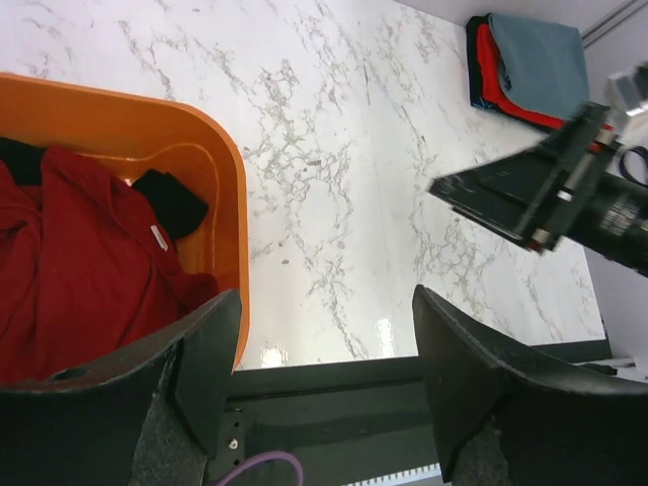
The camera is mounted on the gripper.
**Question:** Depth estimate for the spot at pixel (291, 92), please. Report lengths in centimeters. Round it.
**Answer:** It's 63 cm away.

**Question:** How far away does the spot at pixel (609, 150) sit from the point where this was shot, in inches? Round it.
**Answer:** About 10 in from the camera.

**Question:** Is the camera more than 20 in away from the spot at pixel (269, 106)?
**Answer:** yep

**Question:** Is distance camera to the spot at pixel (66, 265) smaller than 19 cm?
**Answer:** nope

